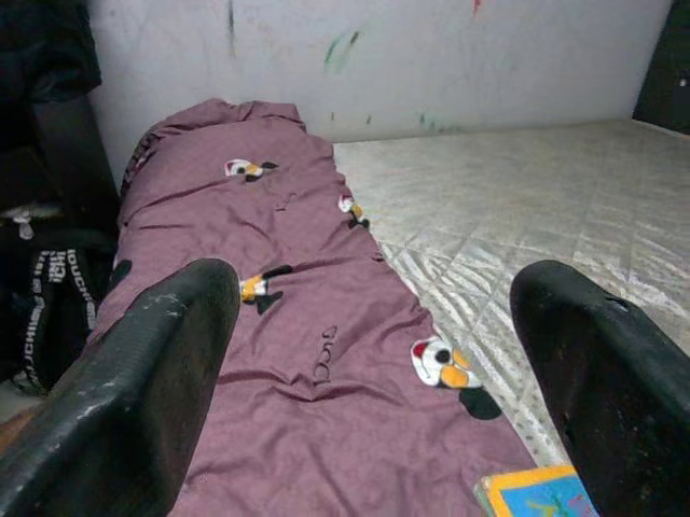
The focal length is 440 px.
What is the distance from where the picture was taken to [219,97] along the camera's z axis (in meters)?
1.224

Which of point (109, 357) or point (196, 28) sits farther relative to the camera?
point (196, 28)

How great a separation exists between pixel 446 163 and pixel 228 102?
63.9 cm

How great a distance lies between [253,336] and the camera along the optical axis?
585 mm

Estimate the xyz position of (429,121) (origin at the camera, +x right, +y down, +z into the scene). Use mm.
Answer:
(266, -448, 1428)

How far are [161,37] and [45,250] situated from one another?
60.5 cm

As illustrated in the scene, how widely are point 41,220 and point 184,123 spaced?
0.418m

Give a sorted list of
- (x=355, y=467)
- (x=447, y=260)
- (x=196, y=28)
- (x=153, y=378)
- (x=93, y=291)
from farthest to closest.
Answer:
(x=196, y=28)
(x=93, y=291)
(x=447, y=260)
(x=355, y=467)
(x=153, y=378)

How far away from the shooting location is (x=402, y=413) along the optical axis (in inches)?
18.82

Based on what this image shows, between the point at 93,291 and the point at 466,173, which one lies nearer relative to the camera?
the point at 93,291

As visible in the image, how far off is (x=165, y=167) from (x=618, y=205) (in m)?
1.037

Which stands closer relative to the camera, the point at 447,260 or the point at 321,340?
the point at 321,340

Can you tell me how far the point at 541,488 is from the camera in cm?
40.2

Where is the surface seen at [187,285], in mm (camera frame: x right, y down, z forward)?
(-30, 5, 81)

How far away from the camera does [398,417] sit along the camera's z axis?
473mm

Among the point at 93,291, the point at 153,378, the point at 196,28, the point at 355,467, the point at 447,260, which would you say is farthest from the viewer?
the point at 196,28

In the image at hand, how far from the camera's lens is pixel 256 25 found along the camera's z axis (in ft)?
3.817

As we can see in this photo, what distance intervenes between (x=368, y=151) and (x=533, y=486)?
3.423 feet

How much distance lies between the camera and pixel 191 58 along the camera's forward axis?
1158 millimetres

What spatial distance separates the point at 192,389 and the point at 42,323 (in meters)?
1.038

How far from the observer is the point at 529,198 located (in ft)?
3.318

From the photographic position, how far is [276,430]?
18.22 inches

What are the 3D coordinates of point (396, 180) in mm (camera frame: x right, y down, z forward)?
(121, -196, 1107)
